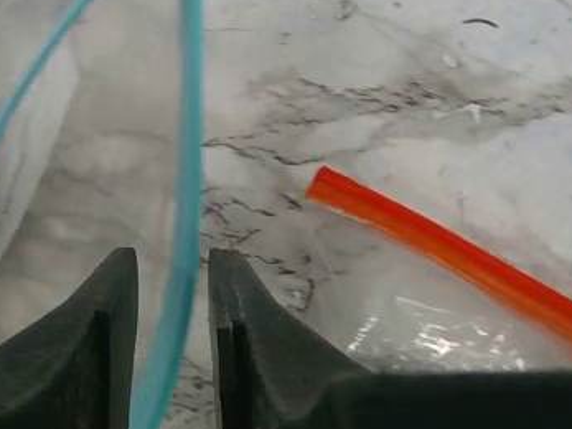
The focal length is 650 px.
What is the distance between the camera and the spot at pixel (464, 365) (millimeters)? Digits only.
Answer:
227
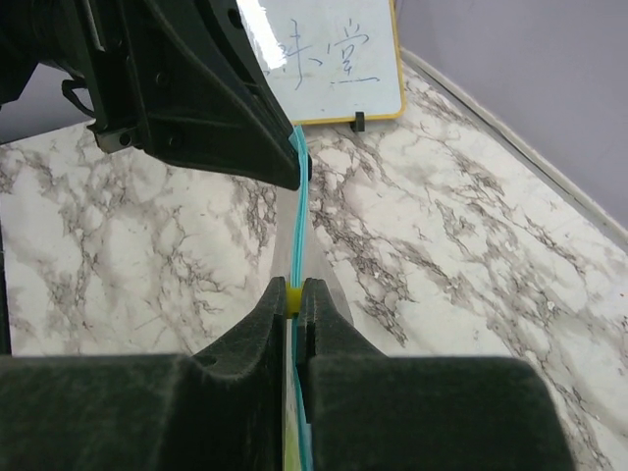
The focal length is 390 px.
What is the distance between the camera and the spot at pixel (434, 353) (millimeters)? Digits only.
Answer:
413
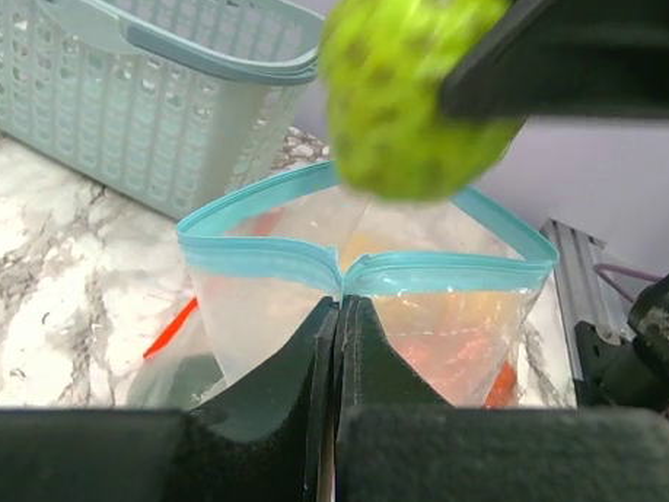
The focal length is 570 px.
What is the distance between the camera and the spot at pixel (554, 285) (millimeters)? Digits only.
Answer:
666
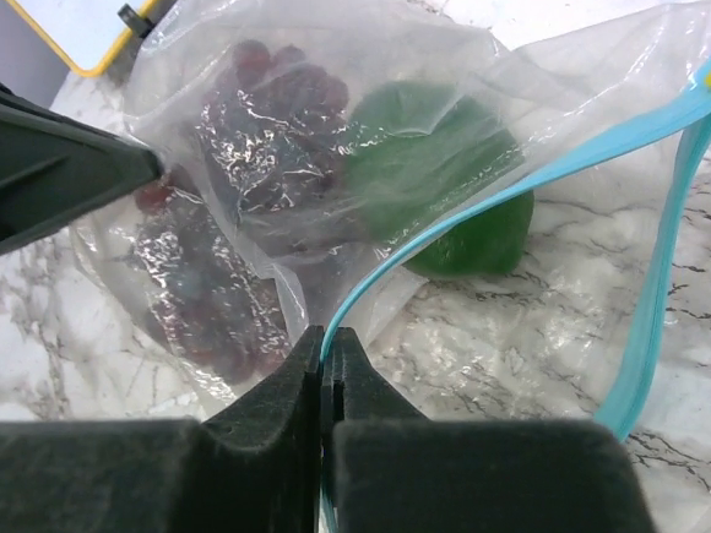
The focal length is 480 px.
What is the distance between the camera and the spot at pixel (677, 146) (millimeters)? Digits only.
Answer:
188
